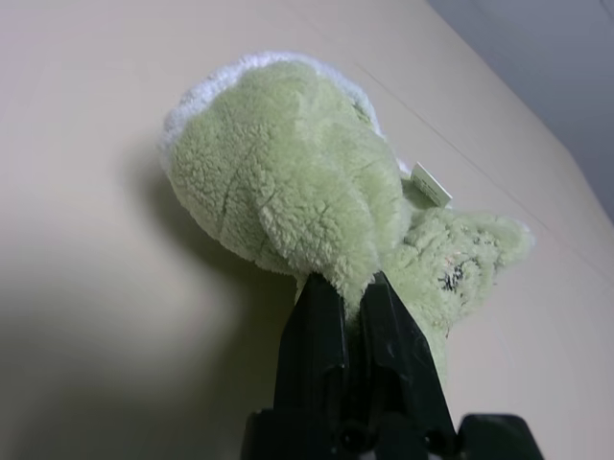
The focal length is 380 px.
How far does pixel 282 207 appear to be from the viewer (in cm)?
10.3

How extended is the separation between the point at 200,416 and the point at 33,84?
5.70 inches

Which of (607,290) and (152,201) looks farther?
(607,290)

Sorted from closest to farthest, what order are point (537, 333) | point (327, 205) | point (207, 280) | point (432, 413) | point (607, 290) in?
1. point (432, 413)
2. point (327, 205)
3. point (207, 280)
4. point (537, 333)
5. point (607, 290)

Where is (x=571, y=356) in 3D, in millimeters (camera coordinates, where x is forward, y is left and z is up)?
(351, -247, -117)

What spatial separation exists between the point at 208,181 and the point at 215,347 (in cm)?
7.0

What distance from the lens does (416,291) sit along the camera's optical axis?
0.424 feet

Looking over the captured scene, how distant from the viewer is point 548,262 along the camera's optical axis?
441 mm

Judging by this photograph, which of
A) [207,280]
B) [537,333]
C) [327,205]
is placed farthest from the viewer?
[537,333]

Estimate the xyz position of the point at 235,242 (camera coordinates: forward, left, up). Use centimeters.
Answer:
(11.8, 2.3, -0.3)

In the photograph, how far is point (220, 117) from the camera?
0.363 ft

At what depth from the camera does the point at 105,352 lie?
0.12 meters

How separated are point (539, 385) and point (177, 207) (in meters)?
0.29

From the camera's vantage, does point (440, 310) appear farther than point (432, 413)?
Yes

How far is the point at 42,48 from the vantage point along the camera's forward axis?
6.31 inches

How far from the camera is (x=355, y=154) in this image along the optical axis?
11.6cm

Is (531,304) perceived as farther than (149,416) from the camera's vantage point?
Yes

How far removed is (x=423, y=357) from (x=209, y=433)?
8.9 centimetres

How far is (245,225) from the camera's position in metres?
0.11

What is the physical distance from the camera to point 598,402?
13.27 inches

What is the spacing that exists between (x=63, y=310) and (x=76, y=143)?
0.07 meters

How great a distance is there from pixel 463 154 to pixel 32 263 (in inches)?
16.73

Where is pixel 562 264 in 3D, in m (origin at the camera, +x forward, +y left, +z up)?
(0.475, -0.322, -0.041)
